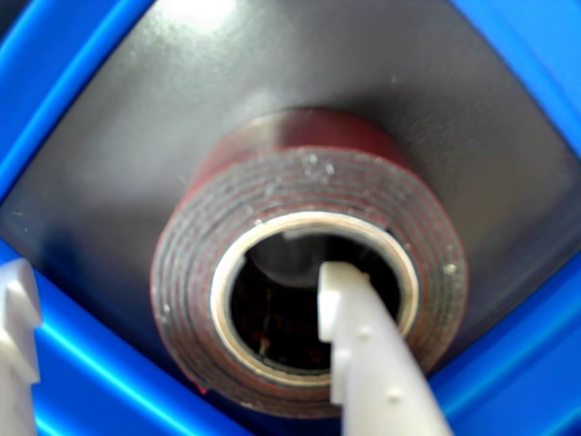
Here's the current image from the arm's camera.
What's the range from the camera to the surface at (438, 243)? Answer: Approx. 84 millimeters
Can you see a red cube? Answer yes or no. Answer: No
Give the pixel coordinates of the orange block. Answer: Not found
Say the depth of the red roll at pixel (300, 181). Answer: Approx. 78 millimeters
